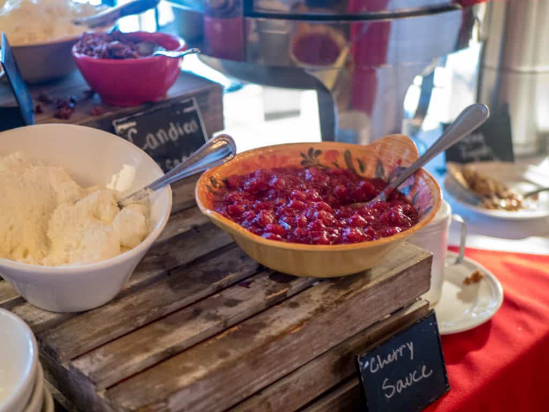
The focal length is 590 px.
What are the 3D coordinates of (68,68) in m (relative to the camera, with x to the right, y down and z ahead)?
(-0.40, -0.27, 1.14)

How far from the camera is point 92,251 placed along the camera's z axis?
0.66 metres

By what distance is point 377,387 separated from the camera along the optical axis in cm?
73

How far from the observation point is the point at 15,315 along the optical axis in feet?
1.96

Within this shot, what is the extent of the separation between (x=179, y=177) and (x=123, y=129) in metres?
0.32

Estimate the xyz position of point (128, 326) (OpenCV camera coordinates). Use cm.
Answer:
(-17, 14, 67)

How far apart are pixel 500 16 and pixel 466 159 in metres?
0.46

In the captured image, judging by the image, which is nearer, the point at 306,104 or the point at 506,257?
the point at 506,257

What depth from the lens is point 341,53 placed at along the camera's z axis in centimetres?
117

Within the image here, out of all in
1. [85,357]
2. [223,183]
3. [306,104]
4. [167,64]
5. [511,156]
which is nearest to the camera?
[85,357]

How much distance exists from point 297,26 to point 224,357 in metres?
0.72

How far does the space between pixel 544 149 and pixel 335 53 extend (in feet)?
3.05

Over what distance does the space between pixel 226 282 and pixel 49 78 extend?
630 mm

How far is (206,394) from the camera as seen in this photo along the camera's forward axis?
24.4 inches

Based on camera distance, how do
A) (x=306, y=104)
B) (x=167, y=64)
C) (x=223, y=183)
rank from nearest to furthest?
(x=223, y=183) → (x=167, y=64) → (x=306, y=104)

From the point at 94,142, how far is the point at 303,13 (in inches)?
20.0

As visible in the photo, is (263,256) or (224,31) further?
(224,31)

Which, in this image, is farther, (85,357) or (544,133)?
(544,133)

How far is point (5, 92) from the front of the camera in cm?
101

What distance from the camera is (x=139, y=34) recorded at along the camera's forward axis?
1096 mm

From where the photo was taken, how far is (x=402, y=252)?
2.69 ft

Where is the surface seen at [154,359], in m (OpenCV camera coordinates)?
(-0.13, 0.16, 0.63)

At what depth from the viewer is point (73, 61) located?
44.9 inches
